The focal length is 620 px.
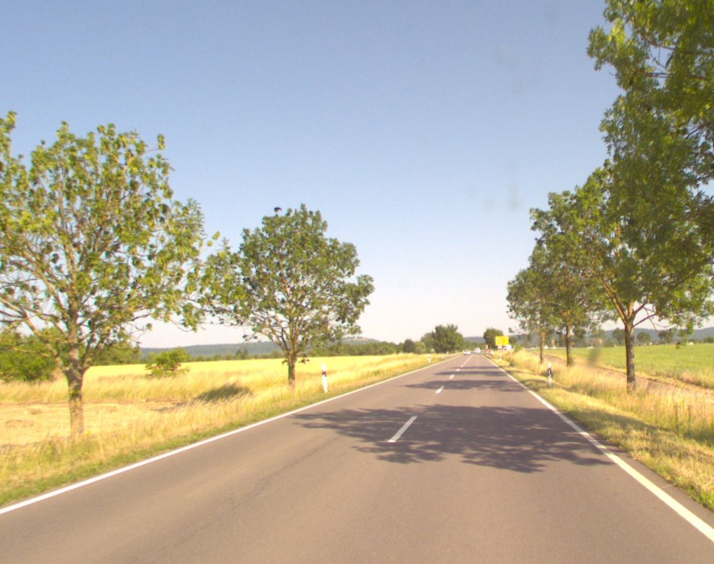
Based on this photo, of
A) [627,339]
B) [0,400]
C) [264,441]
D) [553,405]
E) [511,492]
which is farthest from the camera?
[0,400]

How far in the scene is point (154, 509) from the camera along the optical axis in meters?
6.31

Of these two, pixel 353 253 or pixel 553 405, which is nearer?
pixel 553 405

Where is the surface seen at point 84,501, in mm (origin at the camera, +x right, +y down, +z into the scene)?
(-2808, 2322, 7038)

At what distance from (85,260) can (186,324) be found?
2212 millimetres

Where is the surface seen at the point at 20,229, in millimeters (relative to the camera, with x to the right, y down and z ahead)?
(-6333, -924, 13656)

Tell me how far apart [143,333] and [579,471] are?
29.5 ft

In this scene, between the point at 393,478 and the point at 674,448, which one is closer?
the point at 393,478

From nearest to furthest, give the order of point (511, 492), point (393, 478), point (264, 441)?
point (511, 492), point (393, 478), point (264, 441)

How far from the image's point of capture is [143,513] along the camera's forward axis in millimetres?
6280

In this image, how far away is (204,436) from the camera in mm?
12129

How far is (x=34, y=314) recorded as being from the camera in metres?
12.9

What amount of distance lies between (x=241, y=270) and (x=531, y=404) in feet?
56.6

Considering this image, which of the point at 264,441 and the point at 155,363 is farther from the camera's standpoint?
the point at 155,363

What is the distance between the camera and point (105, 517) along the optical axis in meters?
6.24

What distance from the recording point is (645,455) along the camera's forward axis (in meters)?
7.73

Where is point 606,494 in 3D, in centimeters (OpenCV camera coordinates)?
(261, 217, 594)

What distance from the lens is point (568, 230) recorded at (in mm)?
19872

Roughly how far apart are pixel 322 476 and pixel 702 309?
16992 millimetres

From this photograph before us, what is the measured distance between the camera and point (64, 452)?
11797 mm

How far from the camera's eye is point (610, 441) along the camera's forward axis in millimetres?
9187

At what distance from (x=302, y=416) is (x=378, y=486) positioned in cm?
857

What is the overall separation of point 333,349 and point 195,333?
1826 centimetres
